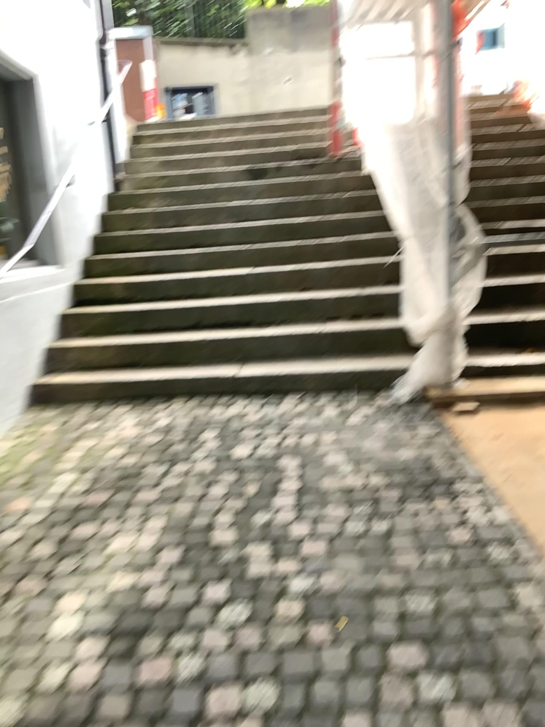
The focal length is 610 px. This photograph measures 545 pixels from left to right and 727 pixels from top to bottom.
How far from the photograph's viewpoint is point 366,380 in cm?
350

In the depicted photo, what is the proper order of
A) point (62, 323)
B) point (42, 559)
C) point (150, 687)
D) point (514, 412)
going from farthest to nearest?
point (62, 323), point (514, 412), point (42, 559), point (150, 687)

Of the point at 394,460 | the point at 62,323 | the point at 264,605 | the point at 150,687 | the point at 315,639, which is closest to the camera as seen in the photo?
the point at 150,687

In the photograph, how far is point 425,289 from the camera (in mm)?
3301

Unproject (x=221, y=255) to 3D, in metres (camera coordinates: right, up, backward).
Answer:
(-0.39, 0.78, -4.76)

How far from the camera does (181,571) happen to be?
210 cm

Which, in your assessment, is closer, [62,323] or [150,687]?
[150,687]

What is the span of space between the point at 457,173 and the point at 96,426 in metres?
2.31

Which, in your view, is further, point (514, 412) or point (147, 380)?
point (147, 380)

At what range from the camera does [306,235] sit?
4895 millimetres

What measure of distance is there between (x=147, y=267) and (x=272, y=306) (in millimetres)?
1129

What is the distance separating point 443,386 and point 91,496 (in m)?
1.87

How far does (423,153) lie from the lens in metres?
4.02

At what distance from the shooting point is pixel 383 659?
1687 mm

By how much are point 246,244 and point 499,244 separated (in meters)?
1.91

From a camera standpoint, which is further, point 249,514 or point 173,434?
point 173,434

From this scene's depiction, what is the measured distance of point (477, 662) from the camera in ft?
5.42

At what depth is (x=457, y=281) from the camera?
11.0 ft

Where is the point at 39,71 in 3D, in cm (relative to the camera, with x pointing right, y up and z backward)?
(-158, 194, -412)

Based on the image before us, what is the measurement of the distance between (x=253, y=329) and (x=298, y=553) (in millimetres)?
2115

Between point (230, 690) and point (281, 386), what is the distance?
2047 millimetres

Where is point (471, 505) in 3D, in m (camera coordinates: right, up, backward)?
(0.76, -0.57, -2.30)

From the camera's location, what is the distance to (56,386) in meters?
3.68
